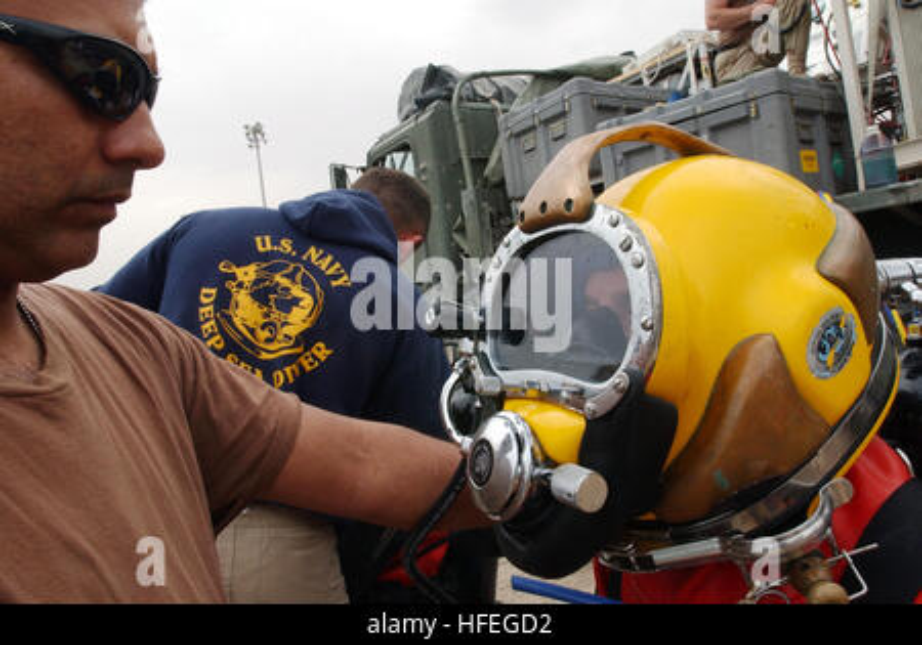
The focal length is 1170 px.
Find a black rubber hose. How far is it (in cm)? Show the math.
Location: (427, 529)
Edge pixels: (421, 590), (462, 459)
Size in the image = sqrt((462 - 421)^2 + (590 - 459)^2) = 137 px
Physical size ≈ 14.4 cm
Depth = focal length * physical size / size in the image = 1170 * 14.4 / 137 = 123.0 cm
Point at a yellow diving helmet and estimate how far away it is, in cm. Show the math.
Location: (668, 357)
Edge pixels: (496, 517), (836, 205)
Size in the image = sqrt((836 - 496)^2 + (517 - 205)^2) = 461 px
Physical size ≈ 43.6 cm
Depth = focal length * physical size / size in the image = 1170 * 43.6 / 461 = 110.7 cm
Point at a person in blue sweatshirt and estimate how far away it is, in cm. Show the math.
Location: (308, 349)
Edge pixels: (291, 201), (332, 598)
Size in the image = sqrt((332 - 291)^2 + (598 - 201)^2) = 399 px
Physical size ≈ 66.0 cm
Depth = focal length * physical size / size in the image = 1170 * 66.0 / 399 = 193.5 cm
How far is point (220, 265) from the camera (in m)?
1.93
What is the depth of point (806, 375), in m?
1.09
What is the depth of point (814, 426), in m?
1.10
